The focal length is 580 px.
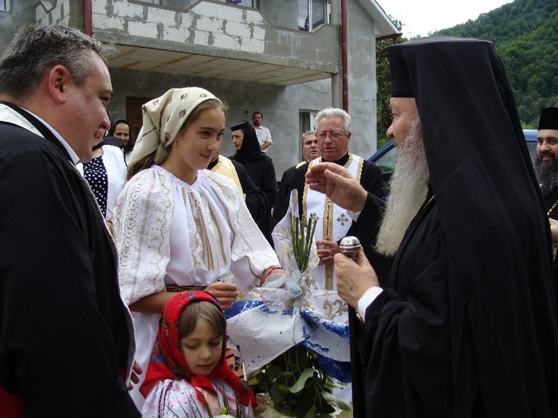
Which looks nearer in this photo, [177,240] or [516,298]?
[516,298]

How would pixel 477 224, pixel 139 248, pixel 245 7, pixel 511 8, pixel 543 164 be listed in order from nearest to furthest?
pixel 477 224
pixel 139 248
pixel 543 164
pixel 245 7
pixel 511 8

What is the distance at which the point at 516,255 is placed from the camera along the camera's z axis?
5.61 feet

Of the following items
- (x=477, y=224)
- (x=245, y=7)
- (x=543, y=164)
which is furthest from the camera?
(x=245, y=7)

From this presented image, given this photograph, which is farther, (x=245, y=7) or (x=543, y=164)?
(x=245, y=7)

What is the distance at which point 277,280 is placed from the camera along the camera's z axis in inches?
107

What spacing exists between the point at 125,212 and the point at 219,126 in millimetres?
643

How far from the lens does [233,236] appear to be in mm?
3102

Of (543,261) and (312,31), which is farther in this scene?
(312,31)

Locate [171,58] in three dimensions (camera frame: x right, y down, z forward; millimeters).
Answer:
(-2427, -3410, 13047)

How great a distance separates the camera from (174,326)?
2.50 m

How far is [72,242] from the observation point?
143cm

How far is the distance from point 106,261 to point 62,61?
0.61 metres

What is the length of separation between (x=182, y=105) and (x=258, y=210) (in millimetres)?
3333

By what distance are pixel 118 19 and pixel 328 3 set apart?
8.41 meters

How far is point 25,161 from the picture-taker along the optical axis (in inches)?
55.8

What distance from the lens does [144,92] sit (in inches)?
549

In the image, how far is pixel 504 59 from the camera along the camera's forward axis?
3612 centimetres

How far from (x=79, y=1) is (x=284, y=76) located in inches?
235

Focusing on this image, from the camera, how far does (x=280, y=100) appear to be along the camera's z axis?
16.4 metres

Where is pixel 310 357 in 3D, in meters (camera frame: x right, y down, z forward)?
(0.14, 0.68, 2.64)

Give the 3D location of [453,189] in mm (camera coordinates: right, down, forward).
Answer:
(534, -59, 1767)

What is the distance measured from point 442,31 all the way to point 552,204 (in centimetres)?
3606
